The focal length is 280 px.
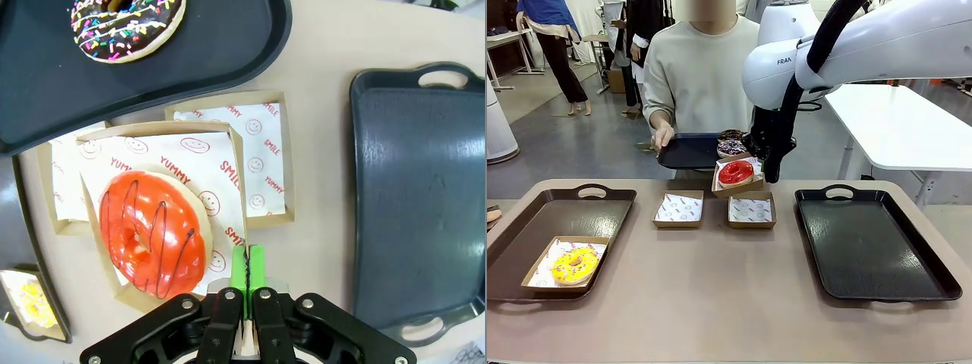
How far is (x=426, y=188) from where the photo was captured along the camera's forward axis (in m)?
0.30

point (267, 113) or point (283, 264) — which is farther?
point (283, 264)

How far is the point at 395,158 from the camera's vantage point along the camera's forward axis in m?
0.30

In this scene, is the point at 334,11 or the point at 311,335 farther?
the point at 334,11

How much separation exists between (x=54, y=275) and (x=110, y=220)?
362mm

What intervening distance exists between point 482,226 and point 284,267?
0.32m

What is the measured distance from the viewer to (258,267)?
12.2 centimetres

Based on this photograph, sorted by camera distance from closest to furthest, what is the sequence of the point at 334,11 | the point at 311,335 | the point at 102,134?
1. the point at 311,335
2. the point at 102,134
3. the point at 334,11

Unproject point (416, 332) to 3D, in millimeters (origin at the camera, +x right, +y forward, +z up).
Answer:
(278, 345, -236)

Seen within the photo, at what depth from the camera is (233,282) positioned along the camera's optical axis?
11.6cm

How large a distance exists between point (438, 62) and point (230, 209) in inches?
11.62

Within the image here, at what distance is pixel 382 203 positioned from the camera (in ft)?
1.02

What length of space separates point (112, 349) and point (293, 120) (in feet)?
0.90

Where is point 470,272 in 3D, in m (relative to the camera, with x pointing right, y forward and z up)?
(0.365, 0.326, -0.137)

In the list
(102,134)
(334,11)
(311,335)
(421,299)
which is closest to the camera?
(311,335)

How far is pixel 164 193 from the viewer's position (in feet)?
0.47

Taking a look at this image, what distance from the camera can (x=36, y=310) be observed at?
0.37 meters

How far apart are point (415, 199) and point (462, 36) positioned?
0.24 meters

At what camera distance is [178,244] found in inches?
5.77

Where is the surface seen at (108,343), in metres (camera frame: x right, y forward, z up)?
(-0.047, 0.076, -0.053)

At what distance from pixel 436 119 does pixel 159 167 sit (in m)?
0.33

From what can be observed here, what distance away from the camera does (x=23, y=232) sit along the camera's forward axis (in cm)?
36.7

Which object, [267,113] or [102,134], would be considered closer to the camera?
[102,134]
